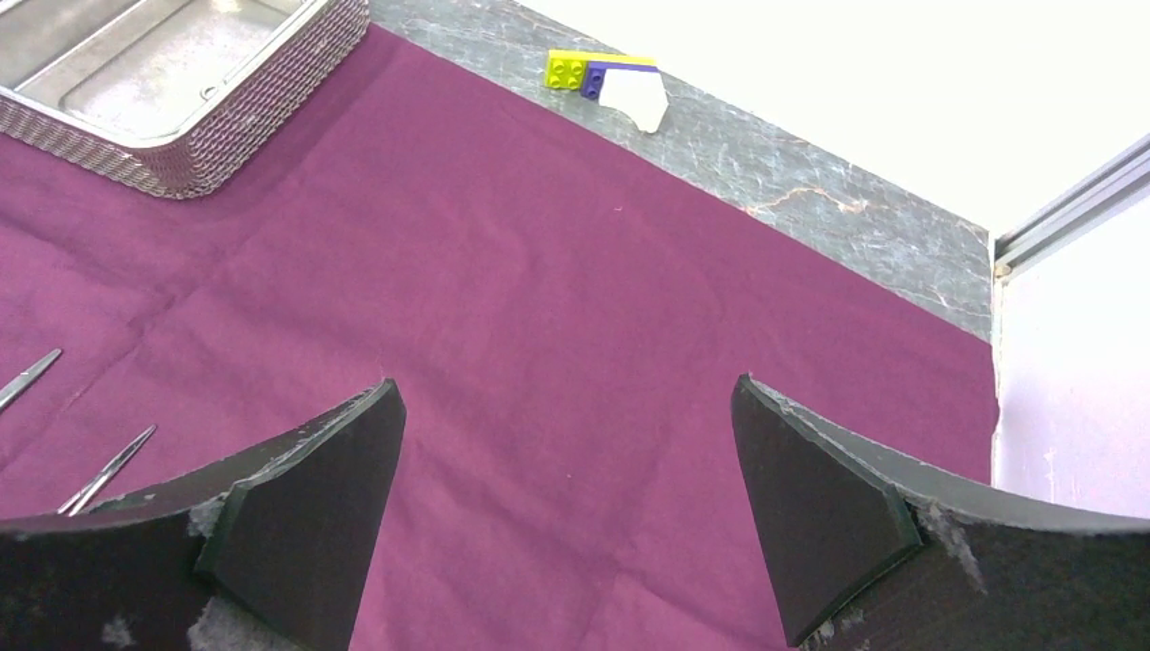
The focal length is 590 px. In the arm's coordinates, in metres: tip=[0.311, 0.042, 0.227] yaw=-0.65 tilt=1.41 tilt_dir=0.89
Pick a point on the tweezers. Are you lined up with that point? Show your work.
Tweezers: at (90, 487)
Where the gripper would land if lowered straight down: (488, 541)
Gap right in the image ≈ -0.207 m
Gap up in the image ≈ 0.017 m
Image right, in the arm's axes = (cos(yaw), sin(yaw)) = (cos(-0.65), sin(-0.65)) = (0.796, -0.605)
Image up, in the arm's axes = (-sin(yaw), cos(yaw)) = (0.605, 0.796)
Move = gap right · image right + gap up · image up = -0.207 · (0.796, -0.605) + 0.017 · (0.605, 0.796) = (-0.154, 0.139) m
New position = tip + move = (0.311, 0.042) + (-0.154, 0.139) = (0.157, 0.181) m
Length of the move = √((-0.154)² + 0.139²) = 0.207 m
Lined up (within 0.02 m)? 0.207 ≥ 0.02, so no
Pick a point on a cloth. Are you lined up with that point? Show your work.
Cloth: at (441, 244)
Where the gripper would land if lowered straight down: (488, 541)
Gap right in the image ≈ -0.047 m
Gap up in the image ≈ 0.198 m
Image right, in the arm's axes = (cos(yaw), sin(yaw)) = (cos(-0.65), sin(-0.65)) = (0.796, -0.605)
Image up, in the arm's axes = (-sin(yaw), cos(yaw)) = (0.605, 0.796)
Move = gap right · image right + gap up · image up = -0.047 · (0.796, -0.605) + 0.198 · (0.605, 0.796) = (0.082, 0.186) m
New position = tip + move = (0.311, 0.042) + (0.082, 0.186) = (0.393, 0.228) m
Length of the move = √(0.082² + 0.186²) = 0.203 m
Lined up (within 0.02 m)? 0.203 ≥ 0.02, so no
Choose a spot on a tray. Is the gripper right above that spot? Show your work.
Tray: at (153, 87)
Where the gripper would land if lowered straight down: (488, 541)
Gap right in the image ≈ -0.265 m
Gap up in the image ≈ 0.299 m
Image right, in the arm's axes = (cos(yaw), sin(yaw)) = (cos(-0.65), sin(-0.65)) = (0.796, -0.605)
Image up, in the arm's axes = (-sin(yaw), cos(yaw)) = (0.605, 0.796)
Move = gap right · image right + gap up · image up = -0.265 · (0.796, -0.605) + 0.299 · (0.605, 0.796) = (-0.030, 0.398) m
New position = tip + move = (0.311, 0.042) + (-0.030, 0.398) = (0.281, 0.440) m
Length of the move = √((-0.030)² + 0.398²) = 0.399 m
Lined up (within 0.02 m)? 0.399 ≥ 0.02, so no
